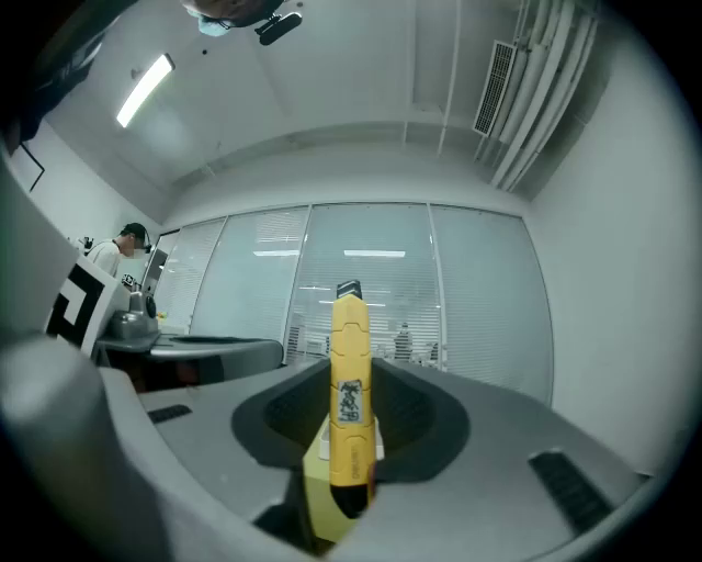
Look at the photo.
How far does the camera sit from the utility knife near <349, 407> (inches)?
About 3.8 in.

Tell me which of the point at <426, 201> and the point at <312, 346> sits nearer to the lens.
The point at <312, 346> is the nearer one.

In this picture, how far from the camera is the point at <329, 384> (inches)?
Depth: 4.0 in.

Under 90 in from the camera, the point at <489, 259>?
yes

Give the depth of the point at <278, 257> relative to the camera. Answer in inches.
The camera is 51.5 in from the point at <278, 257>.

Distance of the point at <426, 201> relative to the utility knife near <349, 407> (inches)?
~63.0 in

Is the camera more than 30 in away from the point at <448, 233>?
yes

Work out how far the point at <304, 266> is from the camera's viewpoint. Answer in inches.
Roughly 49.5 in from the viewpoint.

